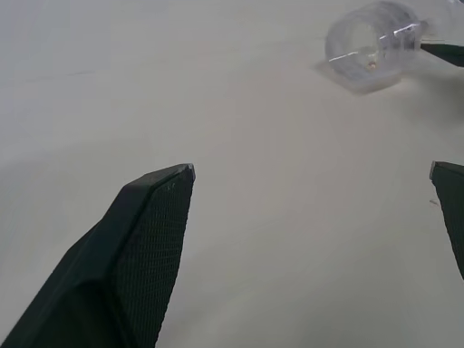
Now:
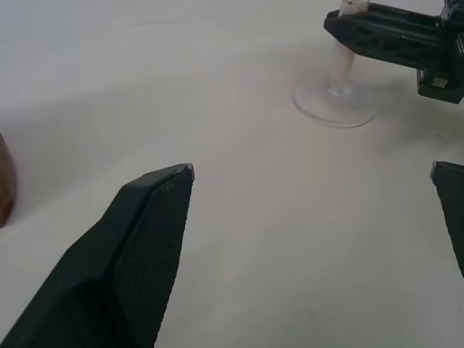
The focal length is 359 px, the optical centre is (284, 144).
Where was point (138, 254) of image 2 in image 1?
on the gripper
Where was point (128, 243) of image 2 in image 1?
on the gripper
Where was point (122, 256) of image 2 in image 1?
on the gripper
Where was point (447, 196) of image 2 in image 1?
on the gripper
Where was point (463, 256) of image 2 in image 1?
on the gripper
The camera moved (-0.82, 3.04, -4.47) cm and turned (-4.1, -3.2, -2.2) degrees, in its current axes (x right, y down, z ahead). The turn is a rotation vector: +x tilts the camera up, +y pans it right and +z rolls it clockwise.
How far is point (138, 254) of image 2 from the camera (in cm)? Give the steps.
In image 1: it moves with the camera, so can't triangulate
Depth by eye ≈ 6.6 cm
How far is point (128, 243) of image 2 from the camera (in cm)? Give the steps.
In image 1: it moves with the camera, so can't triangulate
Depth by eye ≈ 6.2 cm
